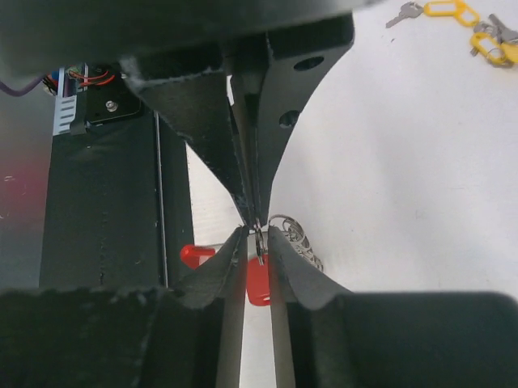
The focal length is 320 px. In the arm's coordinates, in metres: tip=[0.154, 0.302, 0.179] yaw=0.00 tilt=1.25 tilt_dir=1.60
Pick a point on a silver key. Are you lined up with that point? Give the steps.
Silver key: at (405, 14)
Spot straight below the gripper: (275, 277)
Gap right in the picture ~ 0.172 m
Gap up in the picture ~ 0.326 m
Picture right, in the arm's axes = (cos(yaw), sin(yaw)) = (cos(0.00), sin(0.00)) = (1.000, 0.000)
Picture up, in the arm's axes = (-sin(yaw), cos(yaw)) = (0.000, 1.000)
Move = gap right * picture right + gap up * picture up = 0.172 * (1.000, 0.000) + 0.326 * (0.000, 1.000) = (0.172, 0.326) m
Goal = tip + move = (0.154, 0.302) + (0.172, 0.326) = (0.326, 0.628) m
Length of the move = sqrt(0.172**2 + 0.326**2) = 0.369 m
Lined up (within 0.02 m)? 0.369 >= 0.02, so no
